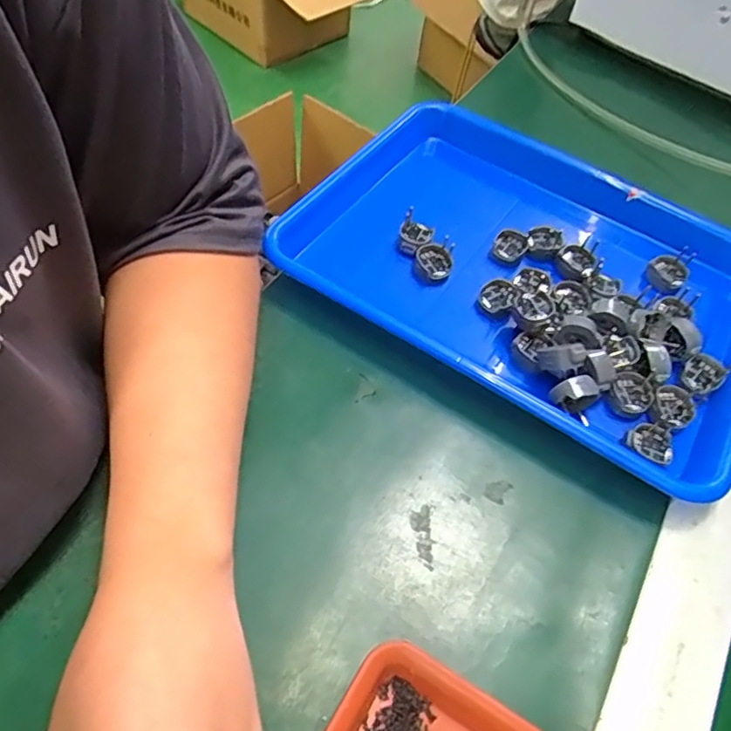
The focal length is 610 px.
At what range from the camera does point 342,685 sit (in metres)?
0.29

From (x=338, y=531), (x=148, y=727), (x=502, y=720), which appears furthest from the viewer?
(x=338, y=531)

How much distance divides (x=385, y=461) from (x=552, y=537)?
0.339 ft

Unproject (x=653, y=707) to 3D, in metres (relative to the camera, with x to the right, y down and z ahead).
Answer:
(0.142, 0.168, 0.299)

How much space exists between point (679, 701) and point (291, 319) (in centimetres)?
30.9

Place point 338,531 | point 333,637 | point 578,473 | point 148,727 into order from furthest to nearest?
point 578,473
point 338,531
point 333,637
point 148,727

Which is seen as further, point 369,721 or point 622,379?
point 622,379

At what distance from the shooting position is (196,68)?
0.32 metres

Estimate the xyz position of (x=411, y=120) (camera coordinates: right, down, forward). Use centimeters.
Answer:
(4.0, -21.4, 53.1)

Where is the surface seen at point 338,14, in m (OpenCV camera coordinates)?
(-0.102, -1.304, 2.252)

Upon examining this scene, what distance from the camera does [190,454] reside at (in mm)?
296

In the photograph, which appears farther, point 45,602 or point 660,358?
point 660,358

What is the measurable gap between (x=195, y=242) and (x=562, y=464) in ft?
0.84

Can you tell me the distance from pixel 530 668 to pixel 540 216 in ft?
1.20

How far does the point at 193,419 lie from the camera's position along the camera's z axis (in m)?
0.31

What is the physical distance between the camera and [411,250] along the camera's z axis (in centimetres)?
45.2

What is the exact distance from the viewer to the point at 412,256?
452mm

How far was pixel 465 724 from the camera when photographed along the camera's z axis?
281mm

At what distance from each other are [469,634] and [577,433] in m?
0.13

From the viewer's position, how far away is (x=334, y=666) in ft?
0.96

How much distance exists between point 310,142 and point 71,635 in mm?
1070

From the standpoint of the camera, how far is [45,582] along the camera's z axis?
30.1 centimetres

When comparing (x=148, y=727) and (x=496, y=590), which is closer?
(x=148, y=727)
